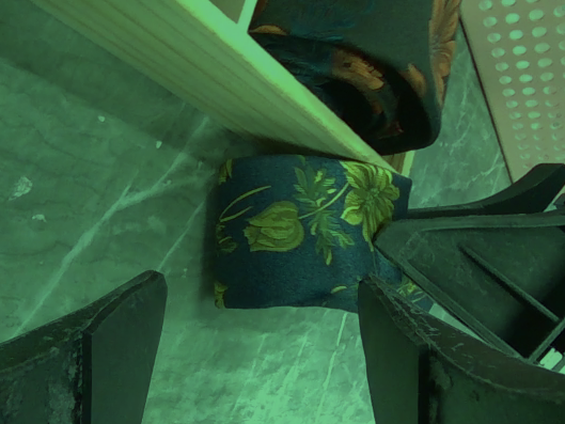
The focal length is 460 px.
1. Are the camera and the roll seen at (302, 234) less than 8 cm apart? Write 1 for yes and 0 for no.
0
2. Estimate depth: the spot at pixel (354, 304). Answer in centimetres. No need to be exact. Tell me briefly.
About 18 cm from the camera.
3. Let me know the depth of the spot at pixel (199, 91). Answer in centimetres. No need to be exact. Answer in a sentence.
The depth is 16 cm.
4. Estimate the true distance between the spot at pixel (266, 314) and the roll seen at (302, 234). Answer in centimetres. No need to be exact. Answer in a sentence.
They're about 7 cm apart.
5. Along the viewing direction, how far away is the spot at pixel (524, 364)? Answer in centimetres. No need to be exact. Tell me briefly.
Estimated at 8 cm.
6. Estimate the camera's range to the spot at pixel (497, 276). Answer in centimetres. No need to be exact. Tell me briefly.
Depth: 19 cm.
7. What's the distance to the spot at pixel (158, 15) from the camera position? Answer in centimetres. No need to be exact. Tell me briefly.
About 12 cm.
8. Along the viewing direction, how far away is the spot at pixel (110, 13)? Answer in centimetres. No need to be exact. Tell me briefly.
About 13 cm.
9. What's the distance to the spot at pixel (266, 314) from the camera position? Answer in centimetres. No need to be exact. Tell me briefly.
Roughly 22 cm.
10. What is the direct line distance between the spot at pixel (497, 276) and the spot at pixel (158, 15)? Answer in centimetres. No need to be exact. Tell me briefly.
About 16 cm, straight-line.
